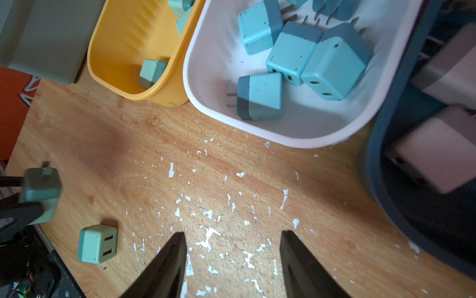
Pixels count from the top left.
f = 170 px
(1) Which way should the end effector shift to line up with the teal plug @ (98, 237), left or right?
Solution: Left.
(2) Estimate the straight-line distance from the gripper tips to the white tray @ (209, 61). Give it in cm.
Solution: ~17.4 cm.
(3) Determine if the end effector, advanced 50 cm along its pointing direction, would still be short of the yellow tray @ (134, 34). (yes/no)
Solution: No.
(4) To point the jaws dead-on at the yellow tray @ (134, 34), how much should they move horizontally and vertically in the gripper frame, in cm?
Solution: Left 16.3 cm, then up 11.7 cm.
(5) How far to go forward till I'm level with the teal plug @ (98, 237), in cm?
Solution: ~8.9 cm.
